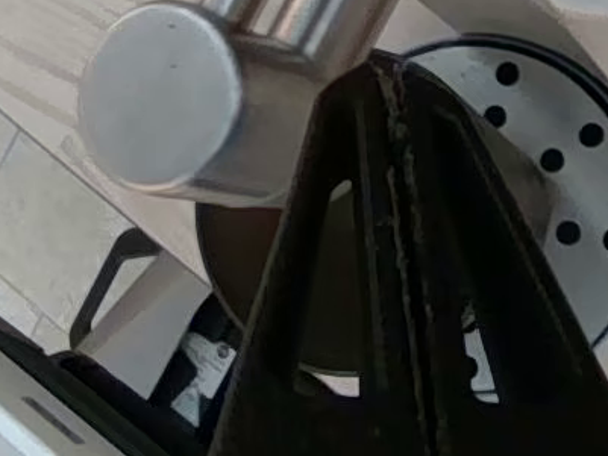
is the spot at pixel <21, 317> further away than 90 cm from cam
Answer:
Yep
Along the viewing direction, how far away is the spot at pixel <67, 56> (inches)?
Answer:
17.5 in
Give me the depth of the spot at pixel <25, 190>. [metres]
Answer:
1.470 m
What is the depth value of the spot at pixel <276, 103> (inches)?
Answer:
5.0 in
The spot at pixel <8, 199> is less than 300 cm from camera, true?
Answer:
Yep
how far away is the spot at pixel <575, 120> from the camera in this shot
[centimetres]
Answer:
30.9 cm
